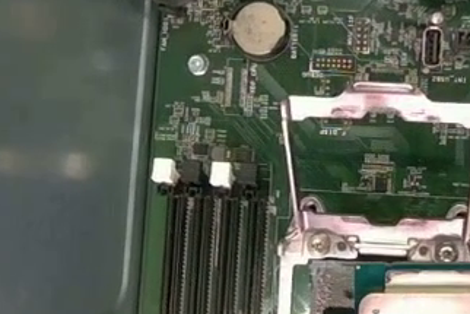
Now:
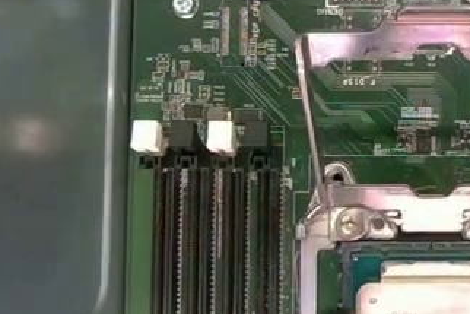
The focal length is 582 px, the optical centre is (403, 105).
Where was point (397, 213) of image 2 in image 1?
[356, 239]
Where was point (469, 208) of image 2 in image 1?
[413, 237]
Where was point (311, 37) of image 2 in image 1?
[292, 99]
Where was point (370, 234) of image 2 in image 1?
[335, 254]
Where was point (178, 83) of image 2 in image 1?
[190, 126]
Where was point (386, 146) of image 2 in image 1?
[351, 185]
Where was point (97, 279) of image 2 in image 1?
[119, 279]
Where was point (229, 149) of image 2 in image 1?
[227, 184]
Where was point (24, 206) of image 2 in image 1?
[72, 224]
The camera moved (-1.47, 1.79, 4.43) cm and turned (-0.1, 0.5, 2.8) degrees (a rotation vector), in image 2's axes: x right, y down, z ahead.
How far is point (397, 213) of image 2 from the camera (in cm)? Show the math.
Match in image 1: (356, 239)
Lens distortion: small
With the camera's turn undone = (356, 239) rotated by (0.1, -0.5, -2.8) degrees = (357, 240)
Shift in x = 357 - 397 = -40 px
Pixels from centre = 357 - 403 = -46 px
Depth = (focal length · move right - pixels from centre · move ahead) / shift = (582 · (-1.47) - (-46) · 4.43) / (-40) = (-855.54 - (-203.78)) / (-40) = -651.76 / (-40) = 16.3 cm
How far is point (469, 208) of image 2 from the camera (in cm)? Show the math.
Match in image 1: (413, 237)
Lens distortion: small
With the camera's turn undone = (413, 237) rotated by (0.1, -0.5, -2.8) degrees = (414, 235)
Shift in x = 414 - 469 = -55 px
Pixels from centre = 414 - 403 = 11 px
Depth = (focal length · move right - pixels from centre · move ahead) / shift = (582 · (-1.47) - 11 · 4.43) / (-55) = (-855.54 - 48.73) / (-55) = -904.27 / (-55) = 16.4 cm
